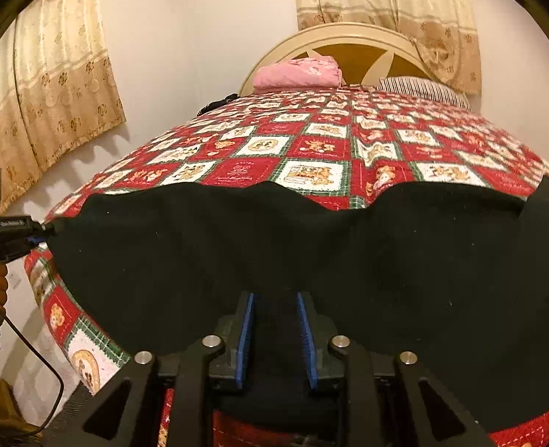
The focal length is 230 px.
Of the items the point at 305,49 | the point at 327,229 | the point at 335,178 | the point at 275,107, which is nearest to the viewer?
the point at 327,229

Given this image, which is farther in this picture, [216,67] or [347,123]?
[216,67]

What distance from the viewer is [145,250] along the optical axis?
16.1 cm

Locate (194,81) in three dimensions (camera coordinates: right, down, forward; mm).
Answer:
(-782, -1429, 1839)

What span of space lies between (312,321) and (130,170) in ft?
1.690

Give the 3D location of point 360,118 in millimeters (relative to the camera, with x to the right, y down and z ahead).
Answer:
(200, -250, 466)

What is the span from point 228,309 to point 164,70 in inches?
84.38

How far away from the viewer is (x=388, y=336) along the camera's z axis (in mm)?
91

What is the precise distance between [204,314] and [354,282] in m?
0.086

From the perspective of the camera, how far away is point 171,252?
0.154 m

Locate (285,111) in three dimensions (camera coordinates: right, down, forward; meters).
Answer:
(0.032, -0.332, 0.613)

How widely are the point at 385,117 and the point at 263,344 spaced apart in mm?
582

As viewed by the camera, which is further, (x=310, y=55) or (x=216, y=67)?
(x=216, y=67)

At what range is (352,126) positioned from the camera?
41.3cm

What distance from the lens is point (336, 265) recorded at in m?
0.127

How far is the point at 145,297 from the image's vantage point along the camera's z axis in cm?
12.9

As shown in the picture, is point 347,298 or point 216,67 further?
point 216,67

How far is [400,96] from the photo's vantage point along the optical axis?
0.903 m

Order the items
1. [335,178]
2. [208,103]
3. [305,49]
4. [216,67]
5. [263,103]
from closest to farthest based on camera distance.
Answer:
[335,178] < [263,103] < [305,49] < [216,67] < [208,103]

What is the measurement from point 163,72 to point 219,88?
1.854 feet

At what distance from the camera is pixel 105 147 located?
117.0cm

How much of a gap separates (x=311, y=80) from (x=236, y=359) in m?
1.492

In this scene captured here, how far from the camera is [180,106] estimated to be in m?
1.758
